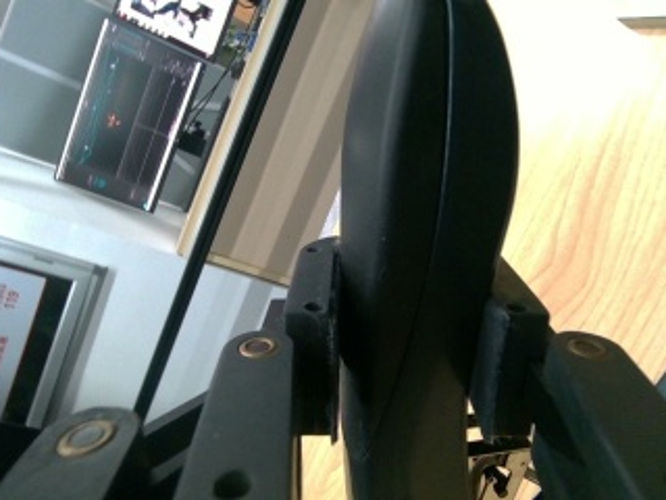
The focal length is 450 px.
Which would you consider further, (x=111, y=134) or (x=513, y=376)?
(x=111, y=134)

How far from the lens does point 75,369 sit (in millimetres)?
1409

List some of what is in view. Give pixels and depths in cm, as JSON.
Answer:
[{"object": "case", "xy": [427, 188], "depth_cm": 6.9}, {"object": "table", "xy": [656, 178], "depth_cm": 19.1}]

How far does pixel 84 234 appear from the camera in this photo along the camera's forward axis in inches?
52.95

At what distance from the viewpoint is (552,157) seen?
25.4 cm

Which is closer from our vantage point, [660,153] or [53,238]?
[660,153]

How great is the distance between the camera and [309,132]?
4.908 feet

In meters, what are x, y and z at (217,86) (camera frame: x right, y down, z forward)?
(-0.472, -0.669, 1.860)

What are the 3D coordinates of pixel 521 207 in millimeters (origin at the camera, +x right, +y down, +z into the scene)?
(112, -25, 265)

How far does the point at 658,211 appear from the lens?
0.609 ft

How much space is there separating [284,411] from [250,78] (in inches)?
50.05

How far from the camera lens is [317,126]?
149.9 cm

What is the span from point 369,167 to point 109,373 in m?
1.591

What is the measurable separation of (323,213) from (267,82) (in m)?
0.546

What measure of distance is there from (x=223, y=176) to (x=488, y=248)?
113.5cm

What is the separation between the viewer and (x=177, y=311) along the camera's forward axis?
1182 mm

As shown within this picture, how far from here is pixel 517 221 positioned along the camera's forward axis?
264 millimetres

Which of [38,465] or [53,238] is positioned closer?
[38,465]
